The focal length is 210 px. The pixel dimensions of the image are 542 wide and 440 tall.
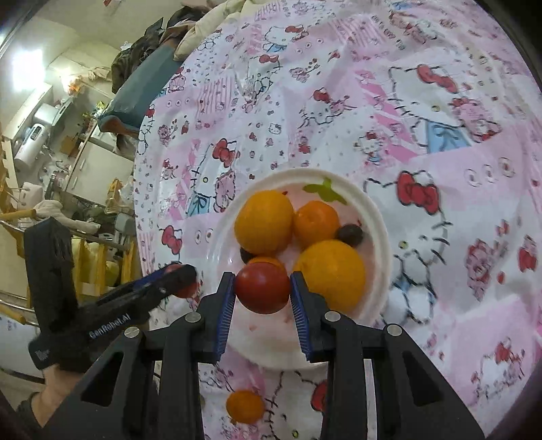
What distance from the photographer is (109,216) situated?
175.0cm

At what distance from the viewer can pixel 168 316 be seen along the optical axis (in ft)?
0.877

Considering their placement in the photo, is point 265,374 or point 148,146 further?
point 148,146

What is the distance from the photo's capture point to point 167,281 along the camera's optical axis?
15.5 centimetres

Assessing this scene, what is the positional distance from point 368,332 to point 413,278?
97 millimetres

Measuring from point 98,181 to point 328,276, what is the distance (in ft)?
8.402

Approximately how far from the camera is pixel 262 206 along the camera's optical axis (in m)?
0.187

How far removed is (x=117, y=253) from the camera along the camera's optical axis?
1794mm

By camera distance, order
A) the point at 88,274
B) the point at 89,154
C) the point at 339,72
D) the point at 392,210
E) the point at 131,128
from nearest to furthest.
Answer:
the point at 392,210, the point at 339,72, the point at 131,128, the point at 88,274, the point at 89,154

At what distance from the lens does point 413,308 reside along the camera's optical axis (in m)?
0.122

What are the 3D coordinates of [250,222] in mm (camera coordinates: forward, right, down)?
(190, -12, -3)

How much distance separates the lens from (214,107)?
35.9cm

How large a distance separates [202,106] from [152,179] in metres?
0.193

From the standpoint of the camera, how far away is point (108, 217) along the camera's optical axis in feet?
5.745

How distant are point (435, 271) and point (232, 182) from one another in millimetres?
252

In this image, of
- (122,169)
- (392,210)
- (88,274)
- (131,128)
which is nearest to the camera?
(392,210)

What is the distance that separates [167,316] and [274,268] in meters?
0.240

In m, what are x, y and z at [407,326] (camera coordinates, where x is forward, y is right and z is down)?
(0.120, 0.112, 0.079)

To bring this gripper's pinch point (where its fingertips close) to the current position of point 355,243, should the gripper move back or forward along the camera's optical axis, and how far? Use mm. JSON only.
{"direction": "forward", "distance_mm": 30}

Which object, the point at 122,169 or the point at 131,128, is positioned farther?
the point at 122,169

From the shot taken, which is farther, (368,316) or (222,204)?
(222,204)

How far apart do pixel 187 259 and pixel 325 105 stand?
0.276 metres

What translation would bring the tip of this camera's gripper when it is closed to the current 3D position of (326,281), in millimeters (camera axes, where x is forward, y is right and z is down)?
(4, 42, 1)

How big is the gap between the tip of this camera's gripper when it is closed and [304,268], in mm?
34

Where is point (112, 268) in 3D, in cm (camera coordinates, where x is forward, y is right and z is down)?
(140.6, -127.1, 36.7)

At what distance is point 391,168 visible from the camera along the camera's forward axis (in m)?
0.160

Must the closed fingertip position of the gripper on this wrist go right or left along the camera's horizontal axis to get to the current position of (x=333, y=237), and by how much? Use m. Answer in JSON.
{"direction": "right", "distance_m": 0.058}
